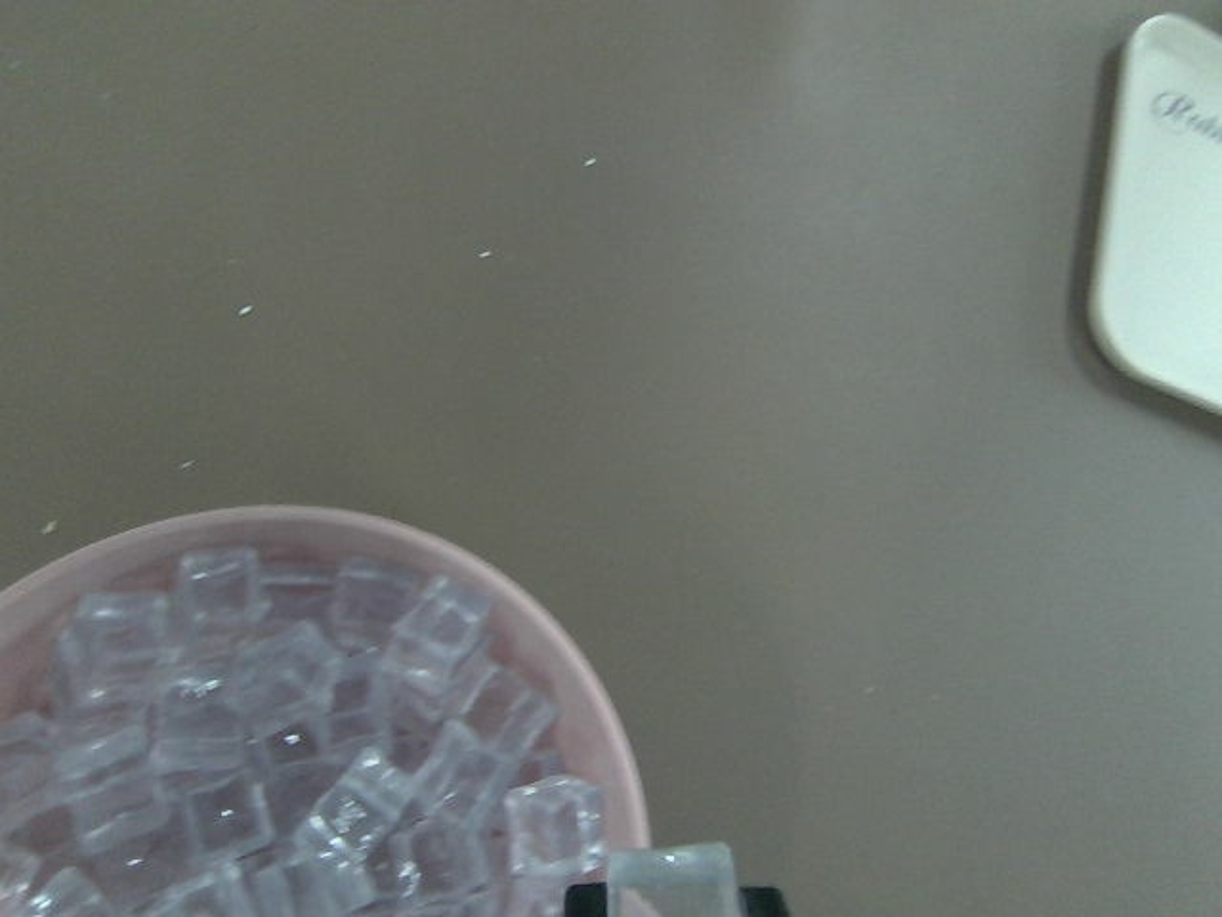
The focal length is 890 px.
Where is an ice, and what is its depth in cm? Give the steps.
Pixel: (554, 816)
Edge pixels: (552, 778), (557, 876)
Size in pixels = √((557 − 552)² + (876 − 778)²) = 98 px
Physical size ≈ 2.7 cm
Distance = focal length × physical size ÷ size in pixels = 890 × 2.7 ÷ 98 = 24.5 cm
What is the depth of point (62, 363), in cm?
31.1
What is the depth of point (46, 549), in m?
0.30
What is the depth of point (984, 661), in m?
0.39
